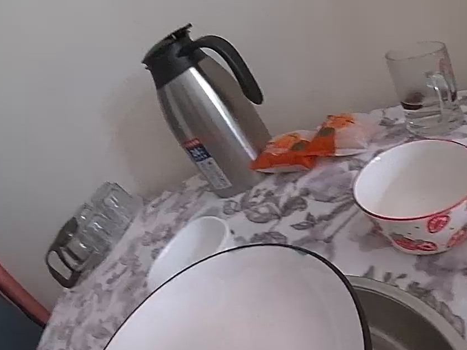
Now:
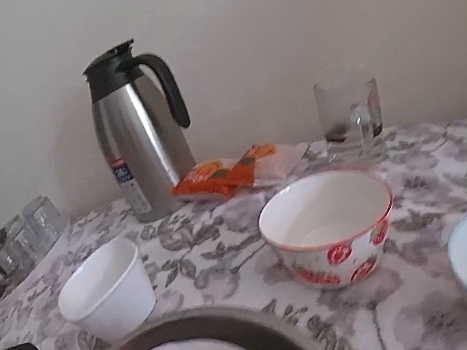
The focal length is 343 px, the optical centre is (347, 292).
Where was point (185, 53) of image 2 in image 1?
[245, 31]
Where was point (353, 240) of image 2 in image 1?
[451, 209]
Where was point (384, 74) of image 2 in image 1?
[451, 39]
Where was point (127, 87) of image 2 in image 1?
[192, 70]
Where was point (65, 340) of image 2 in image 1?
hidden
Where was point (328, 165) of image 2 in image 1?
[408, 132]
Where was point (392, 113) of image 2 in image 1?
[462, 76]
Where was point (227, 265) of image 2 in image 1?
[319, 235]
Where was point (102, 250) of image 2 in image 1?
[189, 228]
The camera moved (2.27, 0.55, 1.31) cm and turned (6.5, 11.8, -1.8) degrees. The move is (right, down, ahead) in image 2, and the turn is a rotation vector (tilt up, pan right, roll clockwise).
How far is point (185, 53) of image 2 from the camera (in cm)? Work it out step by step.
Match in image 1: (245, 31)
Lens distortion: too large to triangulate
Depth by eye: about 41.4 cm
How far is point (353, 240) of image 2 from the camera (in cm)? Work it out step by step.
Match in image 1: (451, 209)
Lens distortion: too large to triangulate
Depth by eye: about 24.2 cm
